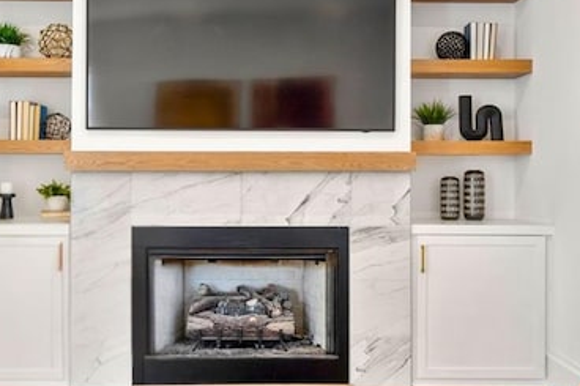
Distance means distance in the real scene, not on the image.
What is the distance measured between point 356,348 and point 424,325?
36 cm

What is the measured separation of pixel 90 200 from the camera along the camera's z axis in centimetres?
332

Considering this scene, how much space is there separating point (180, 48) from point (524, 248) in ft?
6.55

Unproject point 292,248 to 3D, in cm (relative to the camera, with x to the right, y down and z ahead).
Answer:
(1, 28, 339)

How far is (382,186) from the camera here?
11.2 ft

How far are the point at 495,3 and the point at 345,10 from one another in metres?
1.12

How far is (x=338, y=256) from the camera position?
11.2 ft

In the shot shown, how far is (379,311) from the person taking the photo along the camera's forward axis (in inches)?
134

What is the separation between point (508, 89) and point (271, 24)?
1.53 m

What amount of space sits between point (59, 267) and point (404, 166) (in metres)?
1.80

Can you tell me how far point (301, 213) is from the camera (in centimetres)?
339

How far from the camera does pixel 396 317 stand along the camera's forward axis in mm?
3419

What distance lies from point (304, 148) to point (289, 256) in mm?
547

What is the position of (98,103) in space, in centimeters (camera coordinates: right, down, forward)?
(-95, -45, 326)

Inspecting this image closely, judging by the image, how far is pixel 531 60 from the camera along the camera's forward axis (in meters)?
3.71

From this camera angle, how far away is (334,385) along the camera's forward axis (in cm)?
340

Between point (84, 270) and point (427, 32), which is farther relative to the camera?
point (427, 32)

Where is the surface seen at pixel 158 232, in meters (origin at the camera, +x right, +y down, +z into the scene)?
(-0.66, 0.20, 3.34)

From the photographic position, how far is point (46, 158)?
3820 mm

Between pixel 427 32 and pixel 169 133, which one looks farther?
pixel 427 32
